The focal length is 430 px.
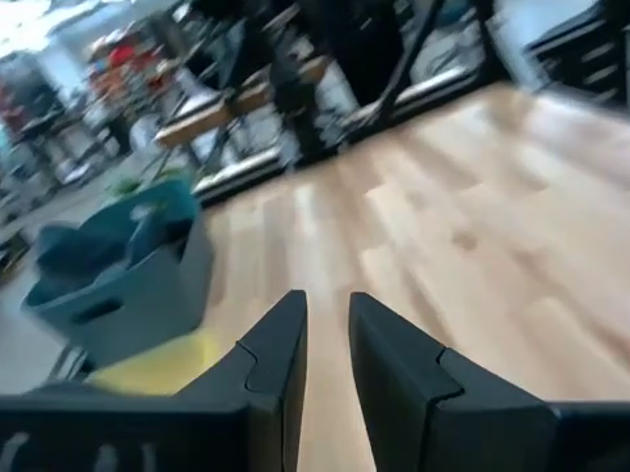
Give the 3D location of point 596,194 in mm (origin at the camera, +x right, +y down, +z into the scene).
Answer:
(288, -42, 446)

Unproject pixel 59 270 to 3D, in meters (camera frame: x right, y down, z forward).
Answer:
(-0.302, 0.041, 0.486)

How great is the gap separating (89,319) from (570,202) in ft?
1.73

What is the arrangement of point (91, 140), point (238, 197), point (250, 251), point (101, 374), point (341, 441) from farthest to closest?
1. point (91, 140)
2. point (238, 197)
3. point (250, 251)
4. point (101, 374)
5. point (341, 441)

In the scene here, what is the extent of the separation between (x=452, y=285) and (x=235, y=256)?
328 millimetres

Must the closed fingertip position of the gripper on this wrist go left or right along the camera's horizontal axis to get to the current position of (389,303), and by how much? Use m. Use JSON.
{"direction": "right", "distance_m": 0.068}

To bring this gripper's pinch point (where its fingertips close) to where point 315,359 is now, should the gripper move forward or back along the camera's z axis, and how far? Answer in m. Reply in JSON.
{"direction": "forward", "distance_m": 0.291}

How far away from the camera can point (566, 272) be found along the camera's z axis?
0.38 m

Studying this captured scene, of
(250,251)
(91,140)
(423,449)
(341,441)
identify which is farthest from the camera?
(91,140)

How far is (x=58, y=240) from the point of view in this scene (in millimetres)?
515

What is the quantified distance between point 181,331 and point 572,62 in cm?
81.2

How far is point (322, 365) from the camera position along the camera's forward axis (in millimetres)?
391

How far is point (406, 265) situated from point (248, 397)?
0.42 m

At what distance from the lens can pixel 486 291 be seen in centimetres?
39.3

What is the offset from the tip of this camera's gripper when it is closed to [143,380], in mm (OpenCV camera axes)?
(-173, 122, 298)

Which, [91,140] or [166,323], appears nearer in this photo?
[166,323]

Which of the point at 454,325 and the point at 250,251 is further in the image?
the point at 250,251

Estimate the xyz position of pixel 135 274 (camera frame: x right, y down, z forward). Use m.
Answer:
(-0.193, 0.042, 0.449)

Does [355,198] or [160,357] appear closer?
[160,357]

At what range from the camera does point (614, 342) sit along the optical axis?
31.1cm

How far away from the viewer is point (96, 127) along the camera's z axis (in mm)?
4603

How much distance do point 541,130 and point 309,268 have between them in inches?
14.70

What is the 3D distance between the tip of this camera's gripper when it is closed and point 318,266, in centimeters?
41.6

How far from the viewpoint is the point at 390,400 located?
0.251ft

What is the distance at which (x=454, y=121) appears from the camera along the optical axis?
2.402 feet

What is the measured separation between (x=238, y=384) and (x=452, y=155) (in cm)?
62.6

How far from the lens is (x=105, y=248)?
557mm
